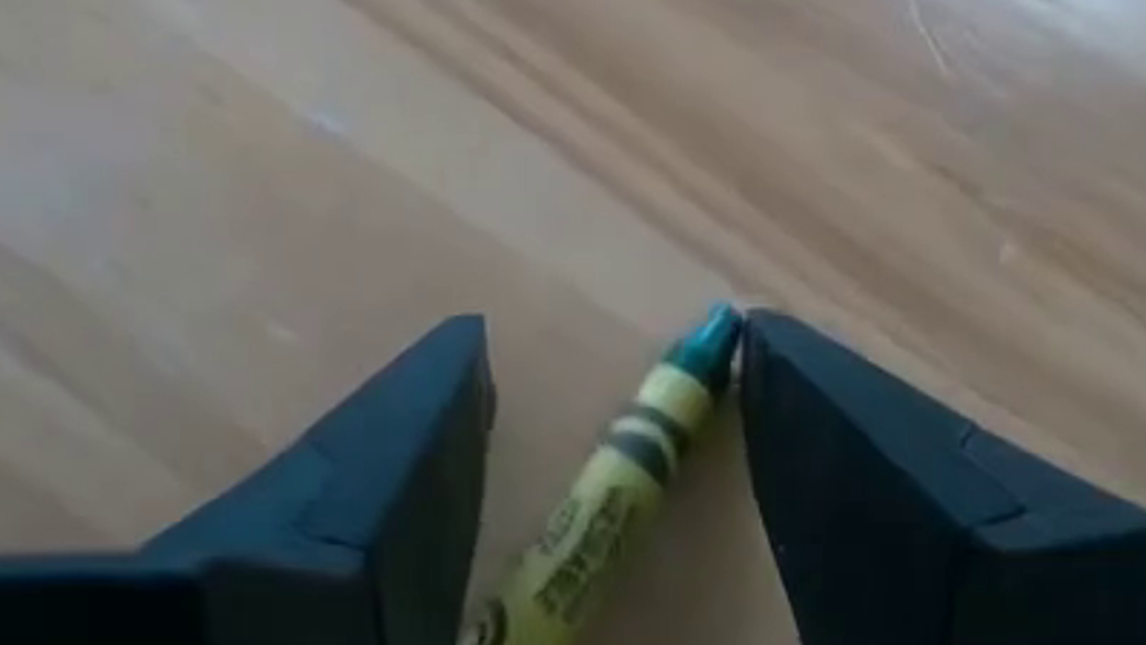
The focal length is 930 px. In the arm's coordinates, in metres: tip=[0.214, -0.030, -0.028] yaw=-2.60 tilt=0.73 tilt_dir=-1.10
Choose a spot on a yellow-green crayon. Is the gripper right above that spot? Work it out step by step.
Yellow-green crayon: pixel (605, 491)
Spot straight below the gripper: (610, 355)
Offset right in the picture ≈ -0.003 m
Offset up in the picture ≈ -0.016 m
Picture right, in the arm's axes = (cos(yaw), sin(yaw)) = (cos(-2.60), sin(-2.60)) = (-0.857, -0.516)
Picture up, in the arm's axes = (-sin(yaw), cos(yaw)) = (0.516, -0.857)
Move = offset right × picture right + offset up × picture up = -0.003 × (-0.857, -0.516) + (-0.016) × (0.516, -0.857) = (-0.006, 0.015) m
New position = tip + move = (0.214, -0.030) + (-0.006, 0.015) = (0.208, -0.015) m
Length of the move = √((-0.006)² + 0.015²) = 0.016 m
Lined up (within 0.02 m)? 0.016 < 0.02, so yes
